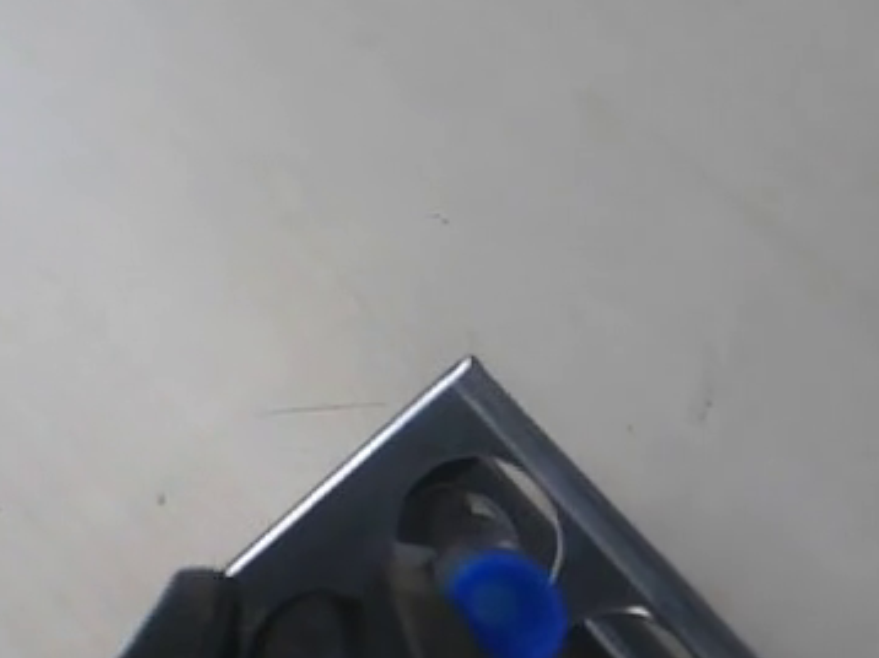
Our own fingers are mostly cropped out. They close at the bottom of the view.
Operator: Find: distance between gripper tips and the blue cap at x=504, y=592.
Robot: 0.021 m
